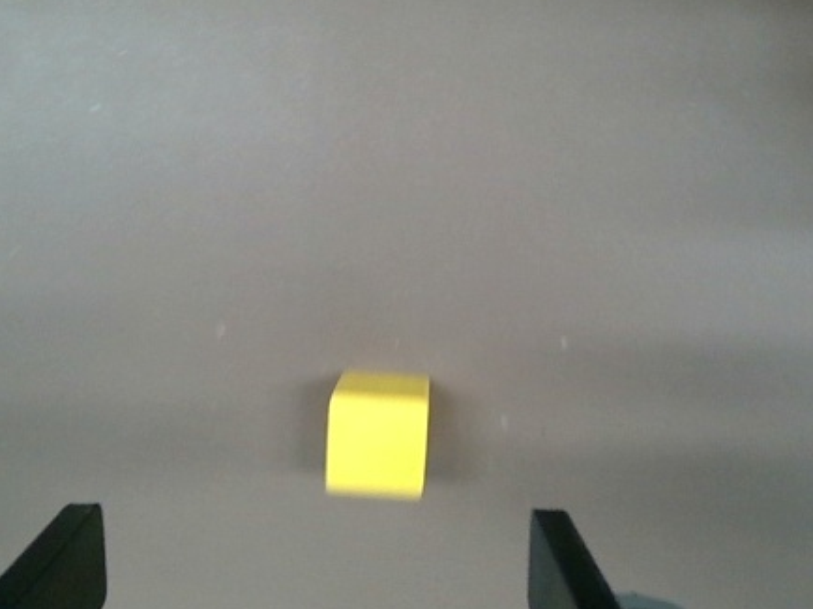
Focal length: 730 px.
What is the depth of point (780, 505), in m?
0.396
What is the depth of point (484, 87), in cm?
38.7
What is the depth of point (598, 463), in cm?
40.3
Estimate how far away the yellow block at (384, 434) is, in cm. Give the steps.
Actual span ≈ 4.8 cm
Endpoints: (329, 431), (426, 438)
Span in pixels = √((426 − 329)² + (438 − 431)²) = 97 px
Depth = focal length × actual span ÷ span in pixels = 730 × 4.8 ÷ 97 = 36.1 cm
